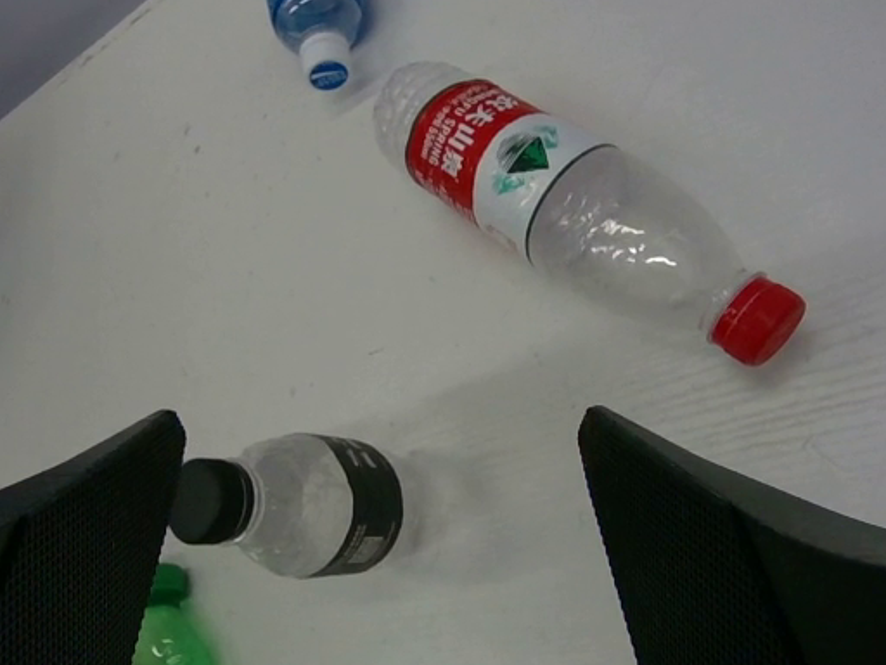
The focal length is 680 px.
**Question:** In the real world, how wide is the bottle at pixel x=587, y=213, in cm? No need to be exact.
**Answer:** approx. 6 cm

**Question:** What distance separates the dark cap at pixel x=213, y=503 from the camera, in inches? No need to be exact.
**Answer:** approx. 10 in

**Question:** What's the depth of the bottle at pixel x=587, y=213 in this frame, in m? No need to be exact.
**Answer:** approx. 0.28 m

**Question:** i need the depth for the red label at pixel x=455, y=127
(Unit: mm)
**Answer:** approx. 321 mm

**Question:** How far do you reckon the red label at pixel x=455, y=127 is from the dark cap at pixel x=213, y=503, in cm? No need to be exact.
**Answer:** approx. 20 cm

